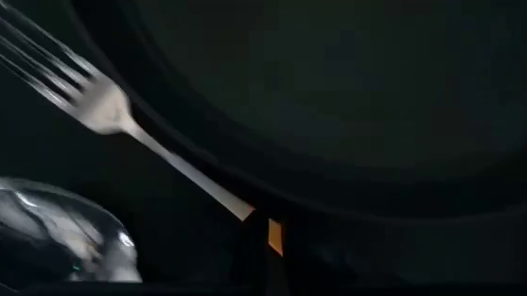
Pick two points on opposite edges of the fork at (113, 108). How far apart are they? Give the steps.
True size ≈ 1.8 cm
Edge pixels: (96, 131), (124, 94)
Size in the image = √((124 − 96)² + (131 − 94)²) = 46 px
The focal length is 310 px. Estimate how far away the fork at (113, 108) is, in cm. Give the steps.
Depth = focal length × true size / size in the image = 310 × 1.8 / 46 = 12.1 cm
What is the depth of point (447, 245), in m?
0.134
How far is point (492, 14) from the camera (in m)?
0.127
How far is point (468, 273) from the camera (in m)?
0.134
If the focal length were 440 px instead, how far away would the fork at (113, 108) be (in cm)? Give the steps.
Depth = focal length × true size / size in the image = 440 × 1.8 / 46 = 17.2 cm
